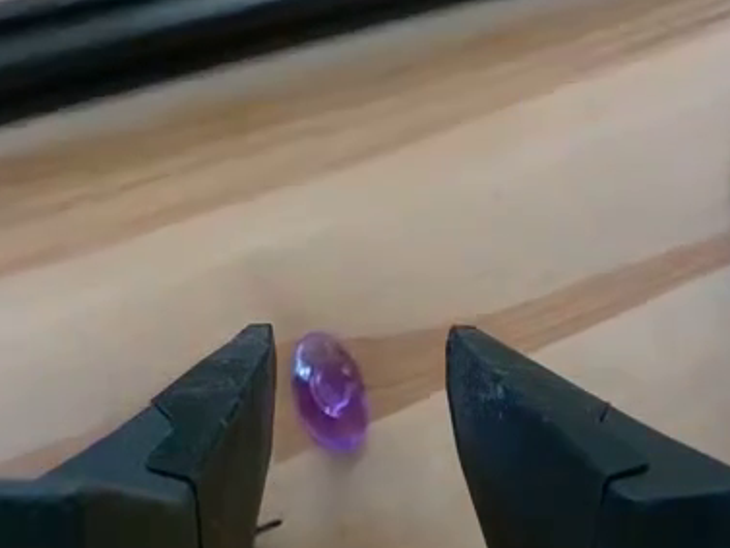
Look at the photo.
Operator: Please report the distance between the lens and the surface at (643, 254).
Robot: 0.162 meters
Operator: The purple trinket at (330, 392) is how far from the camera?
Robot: 0.130 meters
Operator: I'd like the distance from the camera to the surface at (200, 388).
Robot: 0.078 meters
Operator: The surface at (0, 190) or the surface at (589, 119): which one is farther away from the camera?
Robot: The surface at (589, 119)
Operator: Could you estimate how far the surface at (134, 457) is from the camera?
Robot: 0.061 meters
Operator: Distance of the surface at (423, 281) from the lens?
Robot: 0.147 meters
